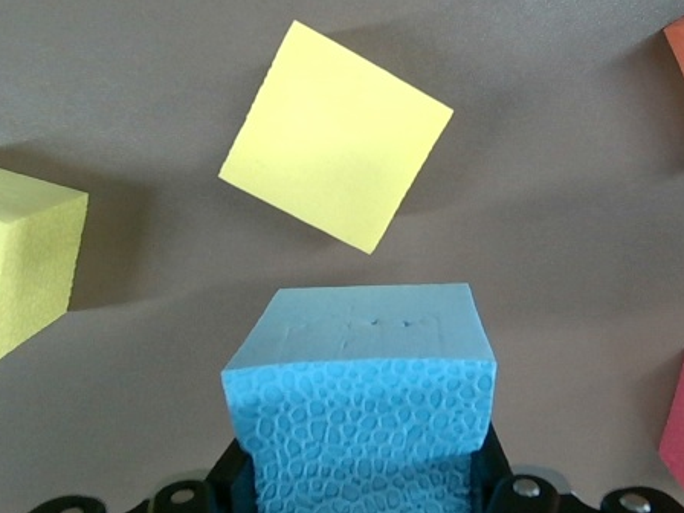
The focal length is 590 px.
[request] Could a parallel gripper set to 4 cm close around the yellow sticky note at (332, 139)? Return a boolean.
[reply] False
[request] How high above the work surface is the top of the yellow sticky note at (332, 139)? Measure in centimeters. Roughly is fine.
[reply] It reaches 6 cm.
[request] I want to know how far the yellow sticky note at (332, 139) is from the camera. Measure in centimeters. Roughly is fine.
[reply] The depth is 20 cm.
